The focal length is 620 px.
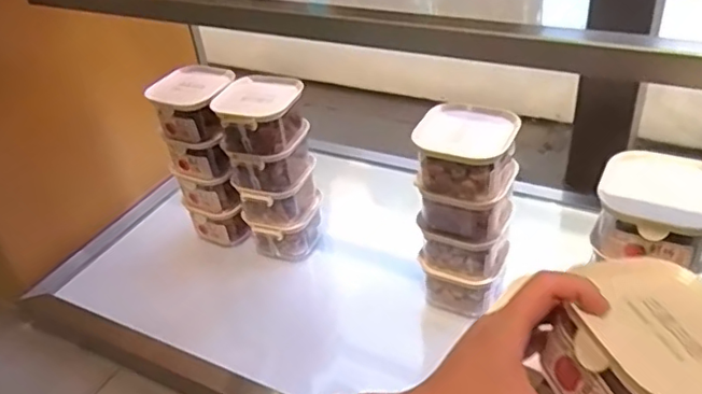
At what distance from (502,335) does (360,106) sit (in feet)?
4.12

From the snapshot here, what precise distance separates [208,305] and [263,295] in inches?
3.55

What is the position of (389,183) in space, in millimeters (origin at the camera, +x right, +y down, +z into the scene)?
(70, -25, 1136)

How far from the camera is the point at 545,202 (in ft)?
3.35

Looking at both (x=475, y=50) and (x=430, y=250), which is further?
(x=430, y=250)

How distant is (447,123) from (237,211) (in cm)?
39.8

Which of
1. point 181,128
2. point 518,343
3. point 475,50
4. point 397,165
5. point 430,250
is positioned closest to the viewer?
point 518,343

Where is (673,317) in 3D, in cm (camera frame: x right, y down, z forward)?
(19.7, 7.3, 37.9)

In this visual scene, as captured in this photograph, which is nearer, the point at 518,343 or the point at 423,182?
the point at 518,343

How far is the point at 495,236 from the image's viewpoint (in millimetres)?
772

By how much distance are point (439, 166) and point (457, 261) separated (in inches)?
5.73

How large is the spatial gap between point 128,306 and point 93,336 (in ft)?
0.34

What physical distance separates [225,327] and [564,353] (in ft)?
2.31

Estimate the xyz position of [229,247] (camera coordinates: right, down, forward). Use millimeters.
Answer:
(-204, 84, 1044)

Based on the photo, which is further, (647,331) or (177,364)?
(177,364)

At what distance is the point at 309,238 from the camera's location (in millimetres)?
1008

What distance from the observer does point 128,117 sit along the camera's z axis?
5.219 feet

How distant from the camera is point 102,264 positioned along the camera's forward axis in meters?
1.06

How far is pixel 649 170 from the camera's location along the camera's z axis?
63.3cm

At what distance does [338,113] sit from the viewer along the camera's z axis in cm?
157.7

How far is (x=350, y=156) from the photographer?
1.16 meters

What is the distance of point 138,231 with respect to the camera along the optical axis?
1.10 metres

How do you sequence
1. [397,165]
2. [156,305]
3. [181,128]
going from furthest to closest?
[397,165] → [156,305] → [181,128]
